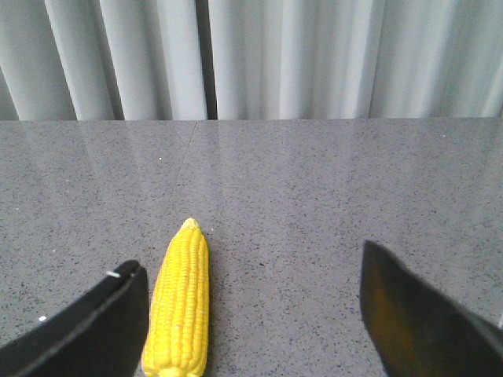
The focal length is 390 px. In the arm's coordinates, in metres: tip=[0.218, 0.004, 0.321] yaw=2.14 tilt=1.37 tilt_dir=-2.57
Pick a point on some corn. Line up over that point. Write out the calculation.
Corn: pixel (175, 349)
Going straight down, the gripper lands: below the picture
Gap right in the picture ≈ -0.069 m
Gap up in the picture ≈ 0.092 m
Picture right, in the arm's axes = (cos(yaw), sin(yaw)) = (cos(2.14), sin(2.14)) = (-0.539, 0.842)
Picture up, in the arm's axes = (-sin(yaw), cos(yaw)) = (-0.842, -0.539)
Move = gap right · picture right + gap up · picture up = -0.069 · (-0.539, 0.842) + 0.092 · (-0.842, -0.539) = (-0.040, -0.108) m
New position = tip + move = (0.218, 0.004) + (-0.040, -0.108) = (0.178, -0.104) m
Length of the move = √((-0.040)² + (-0.108)²) = 0.115 m
Lined up already (within 0.02 m)? 0.115 ≥ 0.02, so no
